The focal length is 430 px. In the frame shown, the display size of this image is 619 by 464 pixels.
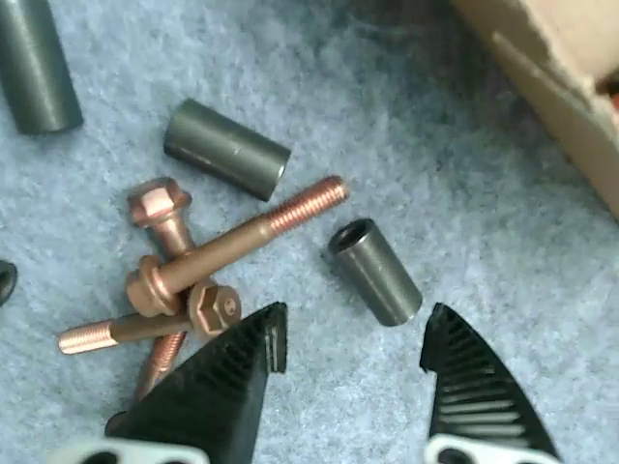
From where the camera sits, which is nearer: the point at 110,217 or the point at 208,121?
the point at 208,121

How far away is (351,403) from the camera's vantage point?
0.18m

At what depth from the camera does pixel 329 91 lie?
0.13m

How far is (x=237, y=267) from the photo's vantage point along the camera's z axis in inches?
6.15

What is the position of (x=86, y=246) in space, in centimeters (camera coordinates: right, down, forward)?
(-8.2, 0.5, 15.4)

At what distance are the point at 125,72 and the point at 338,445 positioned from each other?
165 millimetres

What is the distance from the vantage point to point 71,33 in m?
0.13

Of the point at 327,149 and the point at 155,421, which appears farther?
the point at 327,149

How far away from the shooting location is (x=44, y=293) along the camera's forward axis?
16.2 cm

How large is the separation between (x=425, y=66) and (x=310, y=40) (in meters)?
0.03

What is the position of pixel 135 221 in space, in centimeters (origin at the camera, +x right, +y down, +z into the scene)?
(-5.7, -0.3, 13.4)

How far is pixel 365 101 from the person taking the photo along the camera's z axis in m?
0.13

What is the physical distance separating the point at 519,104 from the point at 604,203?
0.05m

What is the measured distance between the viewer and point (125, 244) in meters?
0.15

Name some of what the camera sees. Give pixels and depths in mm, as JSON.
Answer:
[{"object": "loose sleeve", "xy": [376, 272], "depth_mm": 139}]

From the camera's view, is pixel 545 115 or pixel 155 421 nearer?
pixel 155 421

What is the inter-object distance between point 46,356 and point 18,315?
0.02 metres

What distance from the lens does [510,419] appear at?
0.08m
